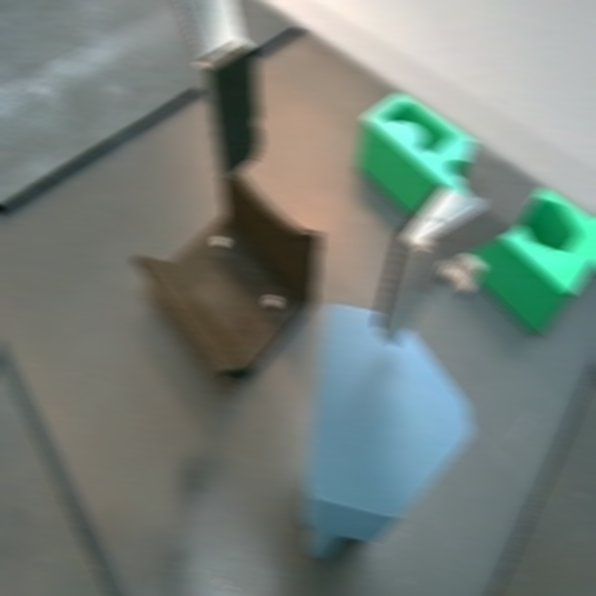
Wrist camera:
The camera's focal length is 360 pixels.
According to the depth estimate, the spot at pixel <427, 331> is 0.332 metres from the camera.
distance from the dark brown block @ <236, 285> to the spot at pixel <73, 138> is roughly 0.245 metres
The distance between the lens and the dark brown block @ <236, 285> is 0.343 metres.
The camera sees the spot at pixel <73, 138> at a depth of 0.411 metres.
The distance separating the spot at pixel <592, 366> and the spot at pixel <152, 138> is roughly 0.495 metres.
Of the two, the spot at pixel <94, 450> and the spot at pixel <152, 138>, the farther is the spot at pixel <152, 138>.
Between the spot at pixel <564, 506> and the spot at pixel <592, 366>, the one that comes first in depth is the spot at pixel <564, 506>.
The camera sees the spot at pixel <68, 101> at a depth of 0.408 metres.
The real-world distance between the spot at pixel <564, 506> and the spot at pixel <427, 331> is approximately 0.135 metres.
